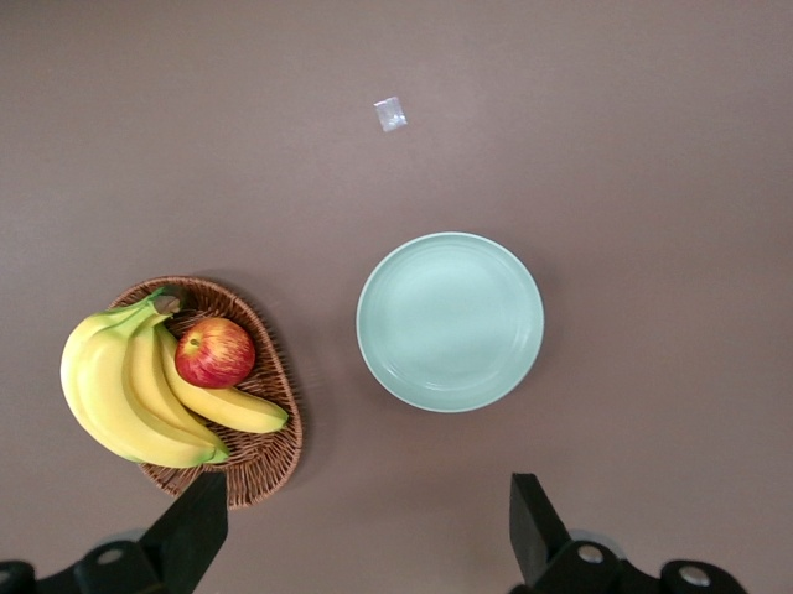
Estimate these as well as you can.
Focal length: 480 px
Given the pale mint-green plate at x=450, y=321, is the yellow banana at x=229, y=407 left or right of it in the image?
left
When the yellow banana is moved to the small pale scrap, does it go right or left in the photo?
right
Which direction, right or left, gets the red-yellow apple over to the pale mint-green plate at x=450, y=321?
right
